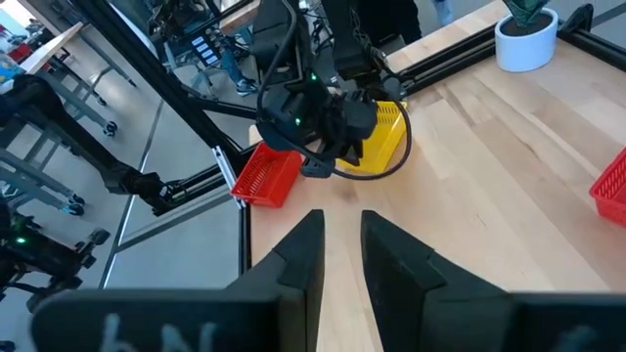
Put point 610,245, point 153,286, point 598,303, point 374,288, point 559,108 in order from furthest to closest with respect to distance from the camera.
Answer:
point 153,286 → point 559,108 → point 610,245 → point 374,288 → point 598,303

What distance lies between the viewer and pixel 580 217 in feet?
1.351

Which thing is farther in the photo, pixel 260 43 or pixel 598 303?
pixel 260 43

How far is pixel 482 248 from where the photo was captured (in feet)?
1.449

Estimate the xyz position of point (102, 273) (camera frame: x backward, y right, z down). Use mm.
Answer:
(-2441, -1637, 757)

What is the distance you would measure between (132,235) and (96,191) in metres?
1.284

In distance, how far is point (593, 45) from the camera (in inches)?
21.76

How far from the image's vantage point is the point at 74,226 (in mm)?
3127

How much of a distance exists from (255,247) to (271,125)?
1.011 ft

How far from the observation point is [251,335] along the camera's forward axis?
0.114 ft

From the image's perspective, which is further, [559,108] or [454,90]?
[454,90]

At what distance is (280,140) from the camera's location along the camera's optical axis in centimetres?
44.4

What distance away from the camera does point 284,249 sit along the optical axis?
0.075 meters

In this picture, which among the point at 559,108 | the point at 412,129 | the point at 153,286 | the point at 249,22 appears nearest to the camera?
the point at 559,108

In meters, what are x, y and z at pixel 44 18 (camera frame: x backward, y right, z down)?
(-4.134, -3.528, -2.076)

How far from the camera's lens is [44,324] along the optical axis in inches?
1.38

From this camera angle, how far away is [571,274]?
0.379 meters

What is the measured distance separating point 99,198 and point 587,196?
3.886 meters

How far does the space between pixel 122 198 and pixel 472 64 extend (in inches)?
129.21

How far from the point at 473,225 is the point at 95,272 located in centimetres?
290.8

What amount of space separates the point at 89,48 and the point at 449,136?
18.703 feet

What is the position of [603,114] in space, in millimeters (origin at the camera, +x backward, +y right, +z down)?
(-483, 446, -94)

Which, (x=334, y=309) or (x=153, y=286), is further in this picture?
(x=153, y=286)
